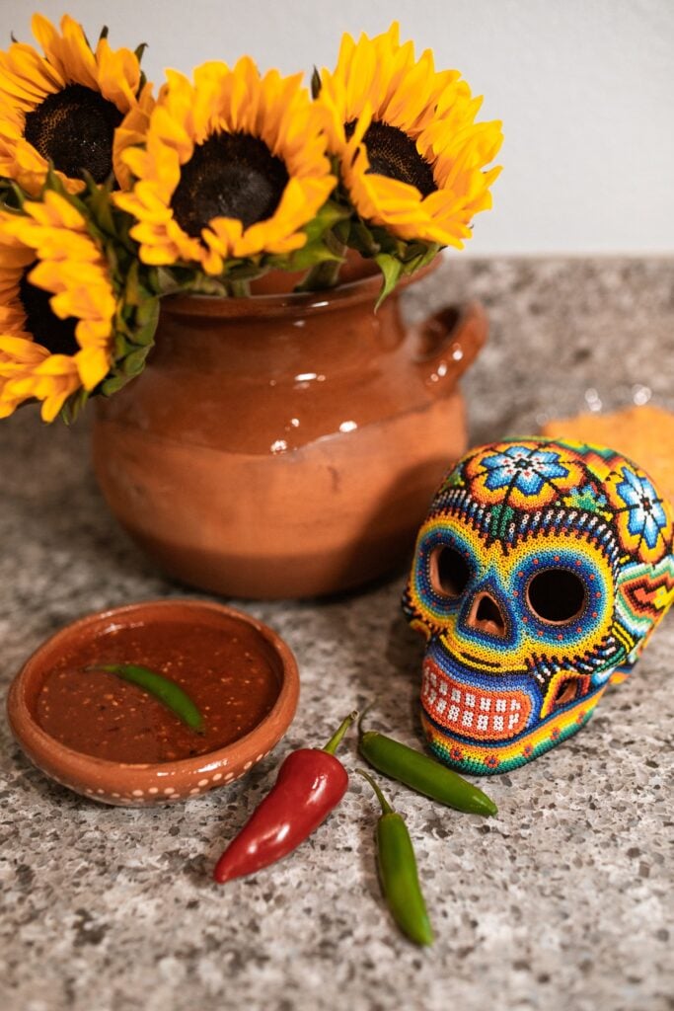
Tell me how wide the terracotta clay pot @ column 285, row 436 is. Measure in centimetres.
About 19.3 centimetres.

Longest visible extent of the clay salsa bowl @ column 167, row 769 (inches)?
About 4.9 inches.

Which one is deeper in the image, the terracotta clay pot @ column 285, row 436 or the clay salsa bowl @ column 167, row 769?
The terracotta clay pot.

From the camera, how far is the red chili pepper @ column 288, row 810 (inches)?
About 25.0 inches.

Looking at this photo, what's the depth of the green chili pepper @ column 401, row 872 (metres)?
About 0.615 metres.

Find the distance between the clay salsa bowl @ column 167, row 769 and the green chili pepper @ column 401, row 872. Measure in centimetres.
About 10.2 centimetres.

